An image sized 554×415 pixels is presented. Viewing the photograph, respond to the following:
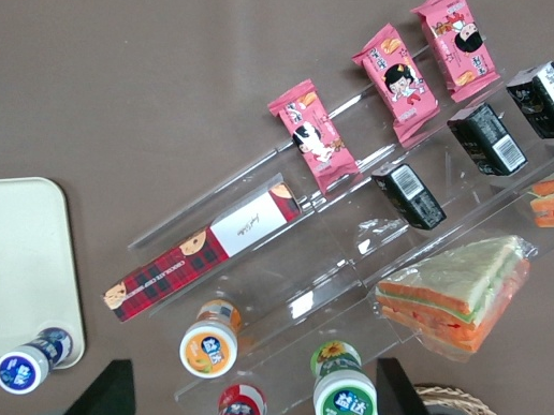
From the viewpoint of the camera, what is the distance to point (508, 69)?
531mm

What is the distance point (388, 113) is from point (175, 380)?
46.9 cm

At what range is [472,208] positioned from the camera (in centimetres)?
54.8

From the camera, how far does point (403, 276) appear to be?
1.256 feet

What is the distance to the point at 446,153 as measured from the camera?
53.8 centimetres

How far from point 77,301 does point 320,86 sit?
43.8 centimetres

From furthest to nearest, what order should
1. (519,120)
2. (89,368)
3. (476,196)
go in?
(89,368) → (476,196) → (519,120)

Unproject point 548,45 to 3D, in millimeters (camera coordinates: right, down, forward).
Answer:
(349, -209, 528)

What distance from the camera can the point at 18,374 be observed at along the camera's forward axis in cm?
49.4

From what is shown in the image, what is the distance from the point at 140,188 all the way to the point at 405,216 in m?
0.342

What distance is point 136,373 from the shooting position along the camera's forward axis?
22.85 inches

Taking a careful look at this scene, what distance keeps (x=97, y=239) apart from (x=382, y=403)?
51.8 cm

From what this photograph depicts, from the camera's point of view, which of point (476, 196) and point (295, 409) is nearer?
point (476, 196)

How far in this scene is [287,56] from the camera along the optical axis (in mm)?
535

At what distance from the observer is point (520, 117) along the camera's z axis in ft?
1.668

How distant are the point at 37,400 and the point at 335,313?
446 mm

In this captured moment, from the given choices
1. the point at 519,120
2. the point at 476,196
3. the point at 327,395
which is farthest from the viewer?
the point at 476,196

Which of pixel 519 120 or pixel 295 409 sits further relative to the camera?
pixel 295 409

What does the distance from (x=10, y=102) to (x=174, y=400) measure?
1.517ft

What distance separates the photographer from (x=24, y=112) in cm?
54.8

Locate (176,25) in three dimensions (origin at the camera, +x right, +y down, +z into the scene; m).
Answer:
(-0.128, -0.233, 0.534)

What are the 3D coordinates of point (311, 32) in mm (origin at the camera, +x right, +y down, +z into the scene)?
(45, -223, 532)

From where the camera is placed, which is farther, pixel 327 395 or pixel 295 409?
pixel 295 409
